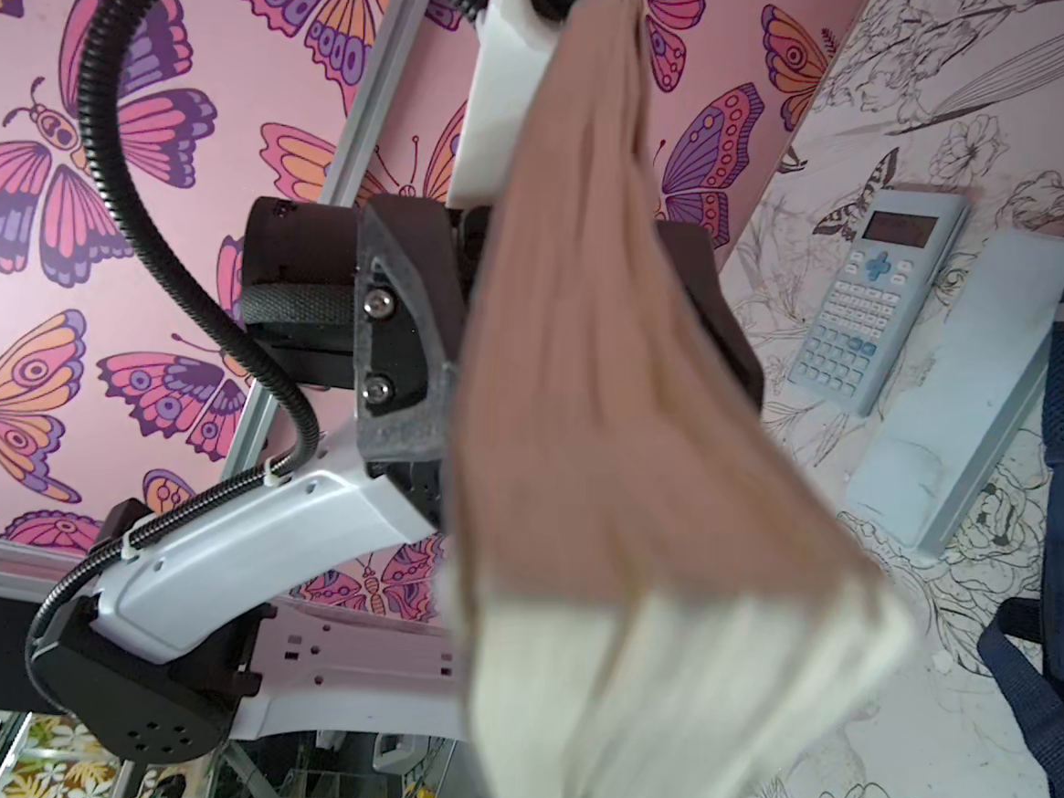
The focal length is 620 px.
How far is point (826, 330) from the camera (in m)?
0.501
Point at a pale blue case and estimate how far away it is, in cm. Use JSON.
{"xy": [954, 391], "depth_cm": 38.5}
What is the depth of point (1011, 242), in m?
0.386
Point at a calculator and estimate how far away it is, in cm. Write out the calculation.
Position in the image: (872, 295)
Edges: (838, 271), (918, 311)
Apparent size = √((918 − 838)² + (311 − 271)²) = 89 px
Actual size ≈ 7.2 cm
Distance = focal length × actual size ÷ apparent size = 620 × 7.2 ÷ 89 = 50.2 cm
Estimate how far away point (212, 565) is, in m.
0.307
